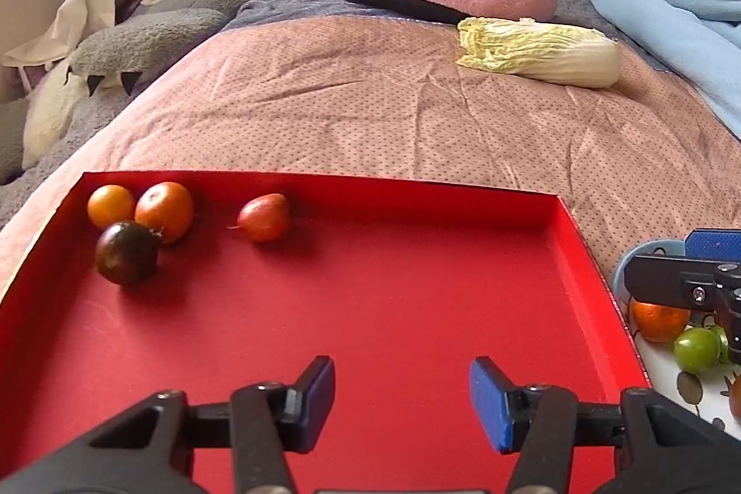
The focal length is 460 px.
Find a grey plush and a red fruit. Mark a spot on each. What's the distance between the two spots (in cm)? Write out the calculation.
Grey plush: at (163, 32), depth: about 71.6 cm
Red fruit: at (264, 217), depth: about 25.7 cm
Difference in the image plane: about 55.9 cm
Depth difference = 71.6 - 25.7 = 45.9 cm
Straight-line distance = sqrt(difference in the image plane^2 + depth difference^2) = sqrt(55.9^2 + 45.9^2) = 72.3 cm
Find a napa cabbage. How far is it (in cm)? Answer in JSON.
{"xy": [542, 51], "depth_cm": 48.6}
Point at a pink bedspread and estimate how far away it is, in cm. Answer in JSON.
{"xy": [395, 112], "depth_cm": 41.4}
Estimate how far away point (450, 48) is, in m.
0.54
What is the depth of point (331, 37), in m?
0.50
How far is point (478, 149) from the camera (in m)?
0.39
